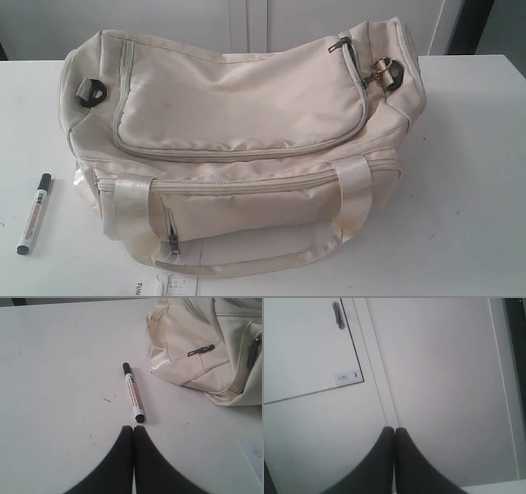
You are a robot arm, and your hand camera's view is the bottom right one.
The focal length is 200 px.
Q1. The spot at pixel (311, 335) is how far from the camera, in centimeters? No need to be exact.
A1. I'd estimate 83 cm.

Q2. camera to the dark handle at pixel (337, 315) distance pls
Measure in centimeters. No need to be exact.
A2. 78 cm from the camera.

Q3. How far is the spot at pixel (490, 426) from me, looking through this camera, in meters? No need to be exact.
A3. It's about 0.83 m away.

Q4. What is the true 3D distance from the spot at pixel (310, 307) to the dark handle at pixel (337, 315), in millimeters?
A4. roughly 121 mm

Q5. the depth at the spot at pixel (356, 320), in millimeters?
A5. About 781 mm.

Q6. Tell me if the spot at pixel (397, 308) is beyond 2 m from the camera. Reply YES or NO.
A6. NO.

